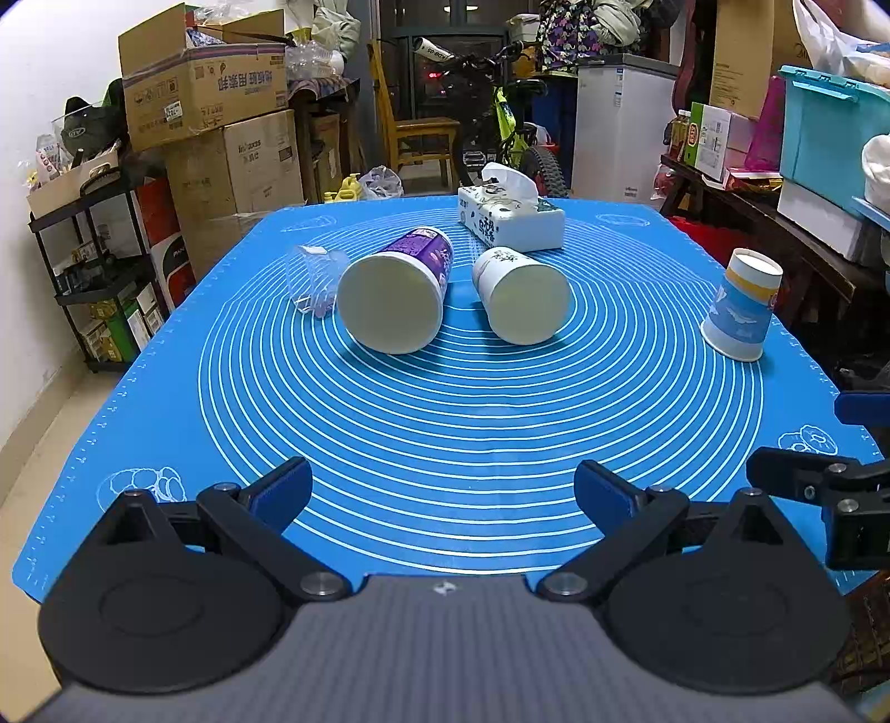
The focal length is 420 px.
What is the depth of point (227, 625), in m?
0.044
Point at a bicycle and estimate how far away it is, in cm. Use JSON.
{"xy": [489, 111], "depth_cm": 142.7}
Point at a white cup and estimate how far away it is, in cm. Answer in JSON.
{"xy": [523, 295], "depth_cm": 30.3}
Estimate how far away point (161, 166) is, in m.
0.909
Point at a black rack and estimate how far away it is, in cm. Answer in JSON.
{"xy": [122, 272], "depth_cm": 87.2}
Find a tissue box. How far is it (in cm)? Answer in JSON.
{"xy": [523, 227], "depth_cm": 44.8}
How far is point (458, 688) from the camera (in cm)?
3.9
